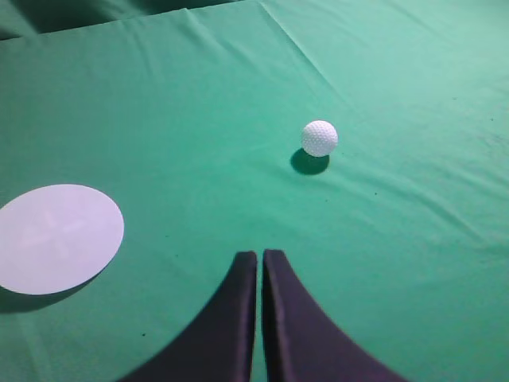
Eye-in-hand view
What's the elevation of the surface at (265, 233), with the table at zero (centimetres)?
0.0 cm
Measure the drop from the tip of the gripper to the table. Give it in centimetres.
20.2 cm
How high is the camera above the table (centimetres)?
31.3 cm
